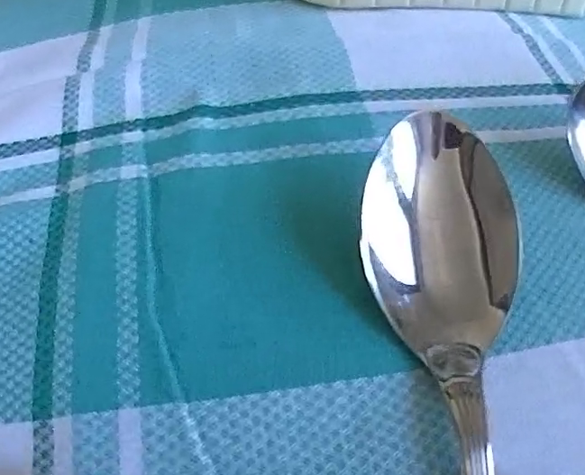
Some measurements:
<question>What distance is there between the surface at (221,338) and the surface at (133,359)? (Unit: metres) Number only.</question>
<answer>0.021</answer>
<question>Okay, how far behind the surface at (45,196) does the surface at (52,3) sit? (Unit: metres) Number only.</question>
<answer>0.081</answer>
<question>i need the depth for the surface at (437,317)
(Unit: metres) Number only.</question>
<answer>0.124</answer>
